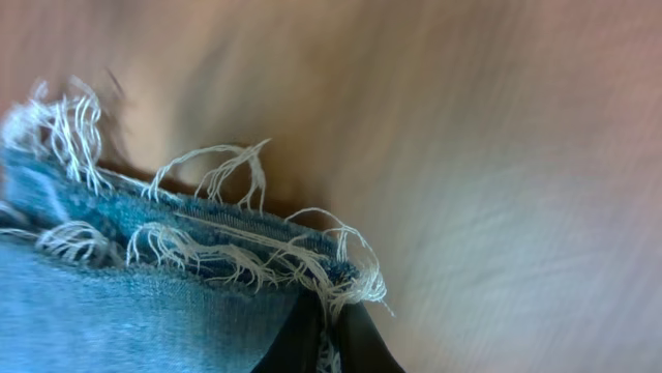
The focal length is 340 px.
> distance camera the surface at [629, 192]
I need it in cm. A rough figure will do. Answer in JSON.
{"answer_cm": 11}
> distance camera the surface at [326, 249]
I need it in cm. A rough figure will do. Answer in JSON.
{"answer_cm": 11}
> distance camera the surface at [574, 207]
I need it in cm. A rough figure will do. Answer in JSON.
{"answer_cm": 11}
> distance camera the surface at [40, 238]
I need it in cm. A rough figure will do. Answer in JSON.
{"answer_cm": 10}
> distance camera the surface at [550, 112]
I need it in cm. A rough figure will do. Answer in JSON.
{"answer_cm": 10}
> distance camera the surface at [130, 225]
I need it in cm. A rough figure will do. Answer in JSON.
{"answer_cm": 10}
